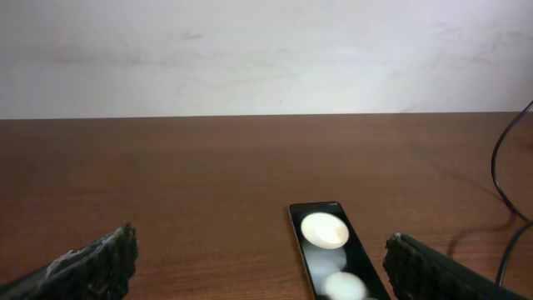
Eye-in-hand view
Tell me the gap between the fingertips and the black rectangular smartphone located at (328, 255). Reply in plain English.
Answer: approx 22.5 cm
